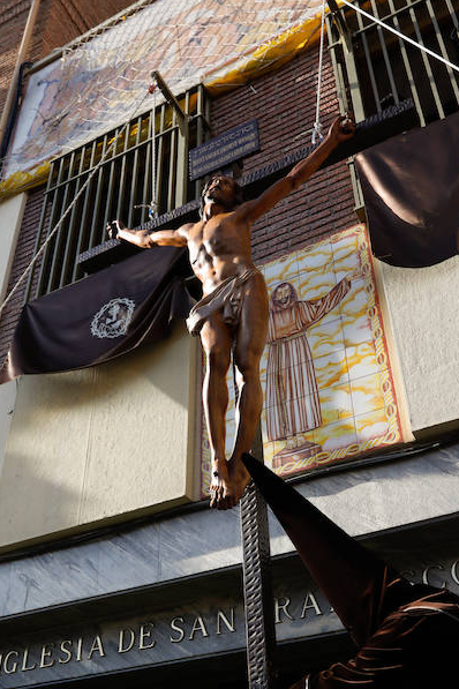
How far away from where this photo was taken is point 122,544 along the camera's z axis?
5.51m

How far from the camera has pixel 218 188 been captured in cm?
455

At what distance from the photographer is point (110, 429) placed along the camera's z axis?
6.13 m

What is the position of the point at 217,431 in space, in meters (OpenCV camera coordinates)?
(-0.06, 0.41, 3.54)

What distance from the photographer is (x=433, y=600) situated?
223cm

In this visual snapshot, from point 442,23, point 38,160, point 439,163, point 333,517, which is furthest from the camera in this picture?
point 38,160

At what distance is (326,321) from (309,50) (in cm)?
351

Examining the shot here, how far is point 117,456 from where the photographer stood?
5.92m

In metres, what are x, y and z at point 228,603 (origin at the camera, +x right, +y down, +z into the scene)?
(0.00, 1.82, 5.21)

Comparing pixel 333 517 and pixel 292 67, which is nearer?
pixel 333 517

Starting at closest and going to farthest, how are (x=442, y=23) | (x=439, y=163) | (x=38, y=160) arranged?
(x=439, y=163)
(x=442, y=23)
(x=38, y=160)

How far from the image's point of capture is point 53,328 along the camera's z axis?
6753 mm

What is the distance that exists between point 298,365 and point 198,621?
2012 millimetres

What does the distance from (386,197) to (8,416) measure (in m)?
3.76

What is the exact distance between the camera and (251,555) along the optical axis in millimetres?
2989

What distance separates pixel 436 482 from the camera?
4.62m

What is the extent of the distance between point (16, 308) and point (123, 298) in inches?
72.4

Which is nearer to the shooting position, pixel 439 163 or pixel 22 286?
pixel 439 163

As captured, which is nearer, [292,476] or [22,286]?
[292,476]

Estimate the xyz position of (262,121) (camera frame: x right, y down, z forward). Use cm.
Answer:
(33, -222, 779)

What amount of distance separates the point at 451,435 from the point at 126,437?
2558 mm

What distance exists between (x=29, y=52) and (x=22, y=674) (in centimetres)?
838

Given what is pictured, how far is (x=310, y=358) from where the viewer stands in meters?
5.74
